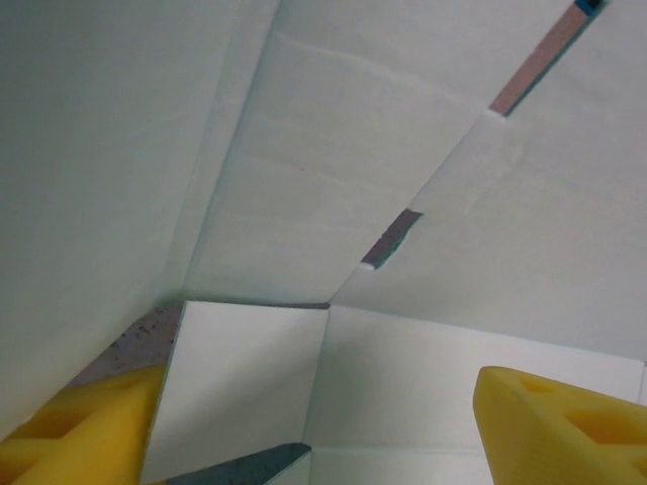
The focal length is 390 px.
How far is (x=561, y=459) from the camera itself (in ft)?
0.199

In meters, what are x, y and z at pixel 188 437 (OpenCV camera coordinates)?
(-0.028, 0.041, 0.081)

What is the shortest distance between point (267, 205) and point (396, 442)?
3.63 inches

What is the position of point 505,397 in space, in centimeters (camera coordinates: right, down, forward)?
(3.7, 3.1, 7.8)

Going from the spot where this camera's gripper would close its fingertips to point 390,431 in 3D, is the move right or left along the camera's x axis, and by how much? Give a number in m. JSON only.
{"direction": "right", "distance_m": 0.020}

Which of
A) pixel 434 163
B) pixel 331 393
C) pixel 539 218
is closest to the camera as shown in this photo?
pixel 434 163

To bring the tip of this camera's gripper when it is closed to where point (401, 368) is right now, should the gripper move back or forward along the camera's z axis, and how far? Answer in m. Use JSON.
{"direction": "forward", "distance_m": 0.031}

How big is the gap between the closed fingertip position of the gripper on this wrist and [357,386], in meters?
0.028

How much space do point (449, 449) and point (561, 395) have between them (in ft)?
0.233

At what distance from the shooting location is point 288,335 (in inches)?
3.99

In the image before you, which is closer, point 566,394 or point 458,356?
point 566,394

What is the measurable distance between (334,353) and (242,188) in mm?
63

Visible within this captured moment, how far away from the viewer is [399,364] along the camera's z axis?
124mm

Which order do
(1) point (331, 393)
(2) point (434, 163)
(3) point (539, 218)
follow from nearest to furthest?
(2) point (434, 163) < (3) point (539, 218) < (1) point (331, 393)

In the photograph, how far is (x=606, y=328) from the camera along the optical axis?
145 millimetres

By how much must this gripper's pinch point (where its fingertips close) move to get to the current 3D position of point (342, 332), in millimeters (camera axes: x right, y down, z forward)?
(4, -8, 21)

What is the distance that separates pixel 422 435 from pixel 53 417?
0.103m

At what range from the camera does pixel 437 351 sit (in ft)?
0.424

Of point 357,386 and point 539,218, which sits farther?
point 357,386

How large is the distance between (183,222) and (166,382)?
0.032m

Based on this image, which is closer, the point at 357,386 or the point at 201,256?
the point at 201,256

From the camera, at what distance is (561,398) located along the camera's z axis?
7.3cm

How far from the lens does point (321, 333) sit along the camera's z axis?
0.110 m

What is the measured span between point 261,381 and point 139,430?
3.0cm

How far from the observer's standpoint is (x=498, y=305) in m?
0.125

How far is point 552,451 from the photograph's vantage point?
2.48 inches

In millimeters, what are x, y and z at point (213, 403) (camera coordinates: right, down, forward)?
(-24, 35, 86)
